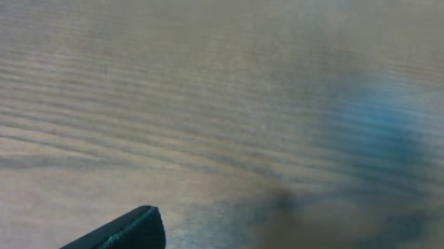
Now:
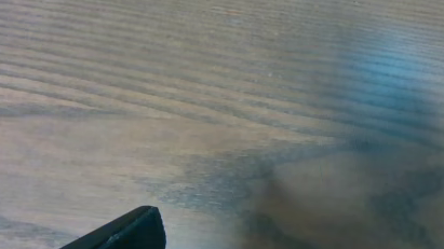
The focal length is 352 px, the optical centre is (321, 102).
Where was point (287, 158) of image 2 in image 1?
[280, 206]
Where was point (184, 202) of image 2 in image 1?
[183, 248]
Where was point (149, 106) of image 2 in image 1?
[152, 156]
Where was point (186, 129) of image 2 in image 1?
[186, 179]
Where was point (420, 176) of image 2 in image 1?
[402, 221]
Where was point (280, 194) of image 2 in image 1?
[273, 240]
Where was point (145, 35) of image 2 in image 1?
[149, 89]
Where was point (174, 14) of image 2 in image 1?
[177, 69]
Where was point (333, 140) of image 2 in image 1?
[321, 188]
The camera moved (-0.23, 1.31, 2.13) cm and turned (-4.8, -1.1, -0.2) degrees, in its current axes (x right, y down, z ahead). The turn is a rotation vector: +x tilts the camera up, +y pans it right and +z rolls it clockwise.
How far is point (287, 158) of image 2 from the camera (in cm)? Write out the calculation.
In image 1: (280, 206)
Lens distortion: small
Corrected for the turn = (280, 206) rotated by (4.8, 1.1, 0.2) degrees = (287, 174)
Shift in y = 174 - 158 = 16 px
Pixels from centre = 174 - 102 = 72 px
Depth = (focal length * move down - pixels from centre * move ahead) / shift = (352 * 1.31 - 72 * 2.13) / 16 = (461.12 - 153.36) / 16 = 307.76 / 16 = 19.2 cm
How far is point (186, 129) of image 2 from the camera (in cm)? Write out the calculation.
In image 1: (186, 179)
Lens distortion: small
Corrected for the turn = (186, 179) rotated by (4.8, 1.1, 0.2) degrees = (195, 148)
Shift in y = 148 - 129 = 19 px
Pixels from centre = 148 - 102 = 46 px
Depth = (focal length * move down - pixels from centre * move ahead) / shift = (352 * 1.31 - 46 * 2.13) / 19 = (461.12 - 97.98) / 19 = 363.14 / 19 = 19.1 cm
